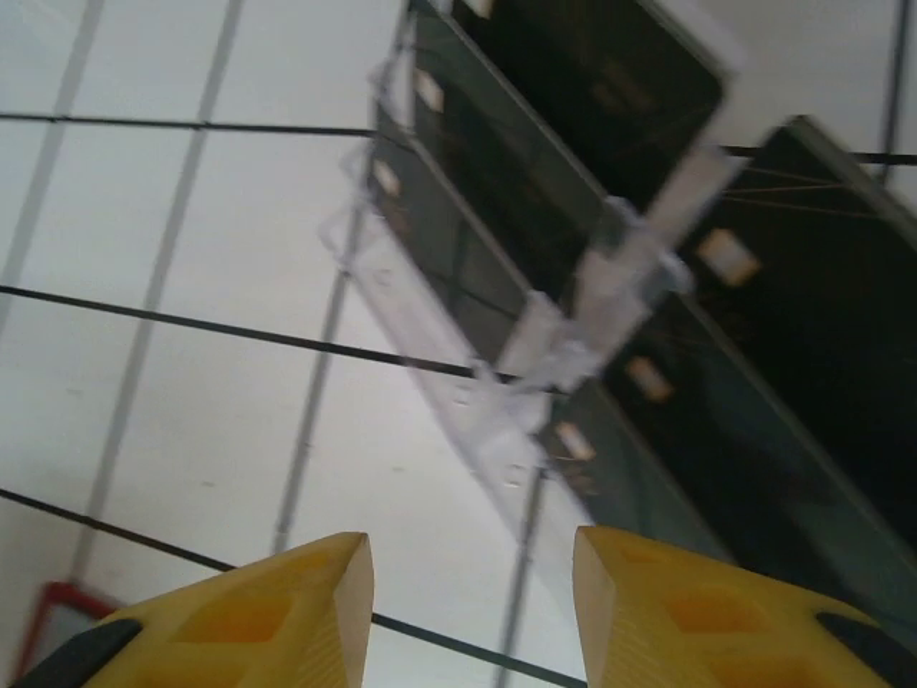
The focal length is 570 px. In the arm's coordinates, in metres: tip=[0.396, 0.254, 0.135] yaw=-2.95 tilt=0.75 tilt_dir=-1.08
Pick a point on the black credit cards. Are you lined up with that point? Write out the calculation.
Black credit cards: at (602, 72)
Going straight down, the gripper lands at: (556, 521)
Gap right in the image ≈ 0.027 m
Gap up in the image ≈ 0.100 m
Image right, in the arm's axes = (cos(yaw), sin(yaw)) = (cos(-2.95), sin(-2.95)) = (-0.982, -0.190)
Image up, in the arm's axes = (-sin(yaw), cos(yaw)) = (0.190, -0.982)
Move = gap right × image right + gap up × image up = 0.027 × (-0.982, -0.190) + 0.100 × (0.190, -0.982) = (-0.008, -0.103) m
New position = tip + move = (0.396, 0.254) + (-0.008, -0.103) = (0.388, 0.151) m
Distance to move = √((-0.008)² + (-0.103)²) = 0.103 m
Lined up (within 0.02 m)? 0.103 ≥ 0.02, so no
